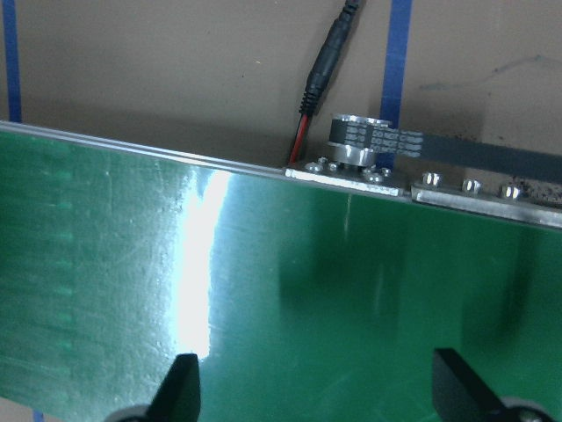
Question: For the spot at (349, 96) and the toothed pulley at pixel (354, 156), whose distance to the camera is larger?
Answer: the spot at (349, 96)

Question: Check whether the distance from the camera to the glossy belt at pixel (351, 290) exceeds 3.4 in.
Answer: yes

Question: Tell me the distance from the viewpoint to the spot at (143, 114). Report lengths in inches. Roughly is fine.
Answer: 10 in

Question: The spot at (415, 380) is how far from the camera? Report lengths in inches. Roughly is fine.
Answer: 7 in

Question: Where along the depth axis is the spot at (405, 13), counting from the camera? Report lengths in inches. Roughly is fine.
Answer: 8 in

